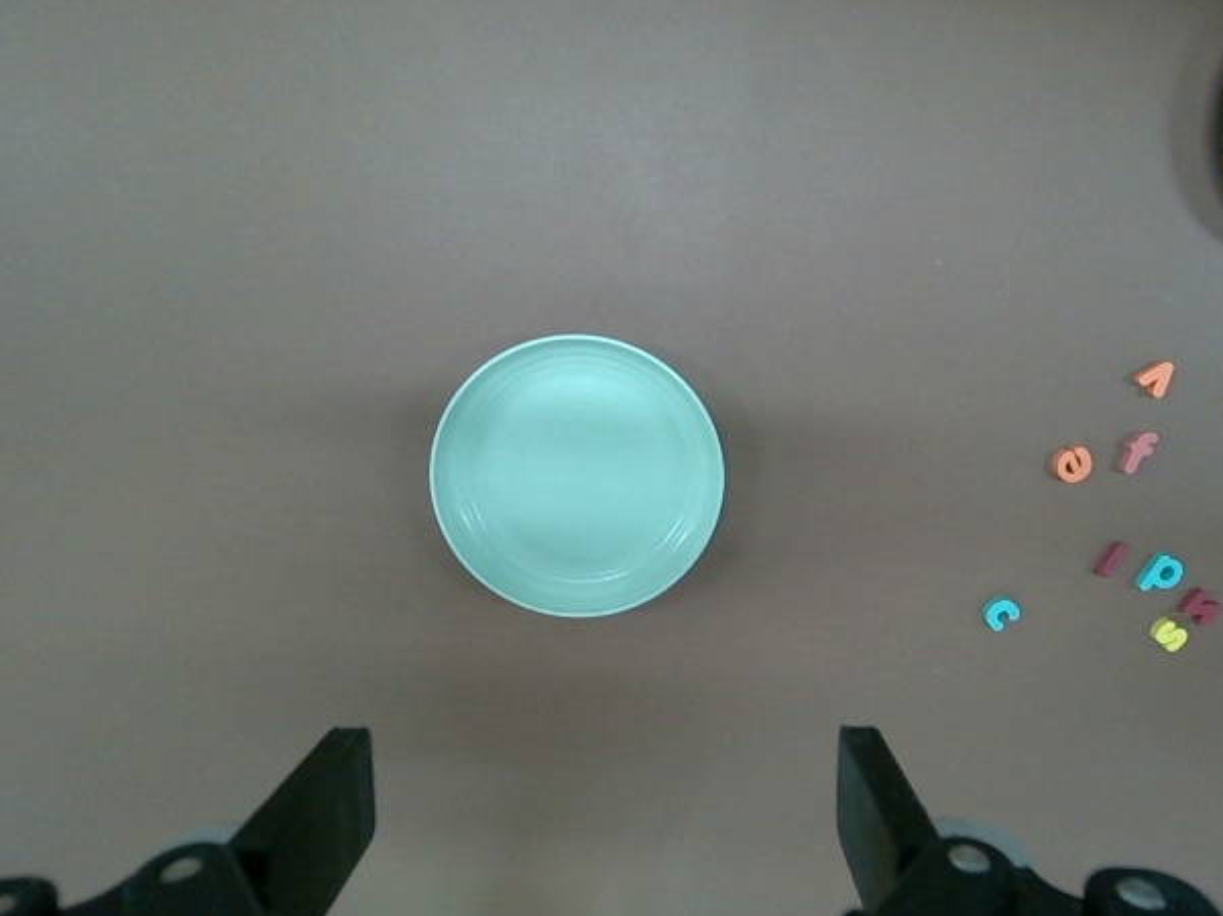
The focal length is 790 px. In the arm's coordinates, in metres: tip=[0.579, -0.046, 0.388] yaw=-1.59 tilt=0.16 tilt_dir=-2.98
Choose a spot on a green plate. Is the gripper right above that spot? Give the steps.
Green plate: pixel (576, 459)
Going straight down, the gripper lands at: (624, 397)
Offset right in the picture ≈ -0.034 m
Offset up in the picture ≈ -0.043 m
Picture right, in the arm's axes = (cos(yaw), sin(yaw)) = (cos(-1.59), sin(-1.59)) = (-0.019, -1.000)
Picture up, in the arm's axes = (-sin(yaw), cos(yaw)) = (1.000, -0.019)
Move = offset right × picture right + offset up × picture up = -0.034 × (-0.019, -1.000) + (-0.043) × (1.000, -0.019) = (-0.042, 0.035) m
Goal = tip + move = (0.579, -0.046) + (-0.042, 0.035) = (0.537, -0.011) m
Length of the move = √((-0.042)² + 0.035²) = 0.055 m
Lined up (within 0.02 m)? 0.055 ≥ 0.02, so no
